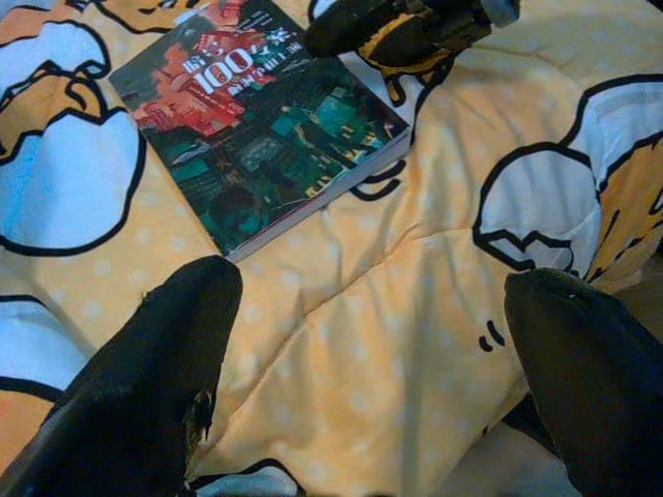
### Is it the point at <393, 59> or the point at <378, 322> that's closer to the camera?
point at <378, 322>

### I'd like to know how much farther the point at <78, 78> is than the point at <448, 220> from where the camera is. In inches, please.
2.4

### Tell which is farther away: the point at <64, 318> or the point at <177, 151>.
point at <177, 151>

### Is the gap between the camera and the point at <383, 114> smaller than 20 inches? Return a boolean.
True

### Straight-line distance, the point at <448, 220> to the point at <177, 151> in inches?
7.2

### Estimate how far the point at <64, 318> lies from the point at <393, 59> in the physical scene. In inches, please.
10.1

